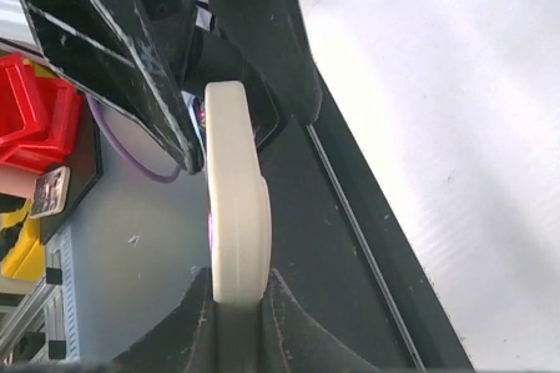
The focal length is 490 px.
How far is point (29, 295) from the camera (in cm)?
82.5
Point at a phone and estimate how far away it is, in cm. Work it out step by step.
Pixel: (50, 185)
Edges: (46, 215), (54, 169)
Size in pixels = √((54 - 46)² + (215 - 169)²) = 47 px
Real size ≈ 7.7 cm
Depth = focal length · real size / size in pixels = 490 · 7.7 / 47 = 80.3 cm
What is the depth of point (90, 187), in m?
0.741
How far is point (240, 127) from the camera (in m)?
0.115
